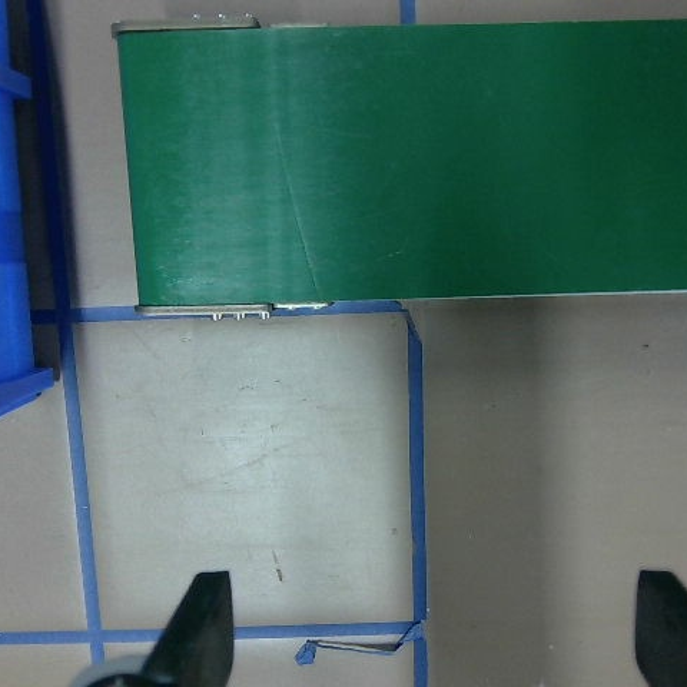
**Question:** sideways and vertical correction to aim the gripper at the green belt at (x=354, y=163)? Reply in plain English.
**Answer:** 3.4 cm left and 13.5 cm up should do it.

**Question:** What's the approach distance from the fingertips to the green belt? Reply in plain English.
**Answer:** 23.0 cm more.

